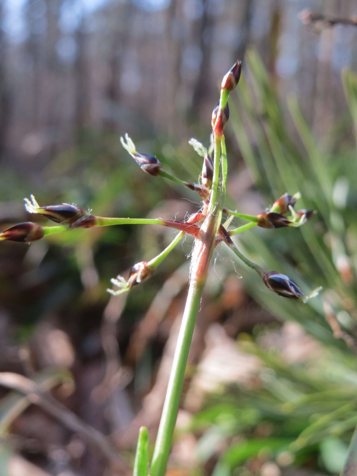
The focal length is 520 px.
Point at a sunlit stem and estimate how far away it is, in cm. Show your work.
Location: (218, 154)
Edges: (211, 211), (224, 89)
Size in the image = sqrt((224 - 211)**2 + (211 - 89)**2) = 123 px
True size ~ 1.0 cm
Distance from the camera = focal length * true size / size in the image = 520 * 1.0 / 123 = 4.2 cm
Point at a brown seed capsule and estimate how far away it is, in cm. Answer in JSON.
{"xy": [282, 285], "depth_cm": 4.4}
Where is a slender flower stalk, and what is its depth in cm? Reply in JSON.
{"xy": [242, 215], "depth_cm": 4.4}
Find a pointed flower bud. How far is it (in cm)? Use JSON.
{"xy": [61, 213], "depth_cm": 4.3}
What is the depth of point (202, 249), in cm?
4.1
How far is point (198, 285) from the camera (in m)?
0.04
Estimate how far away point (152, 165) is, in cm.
4.8
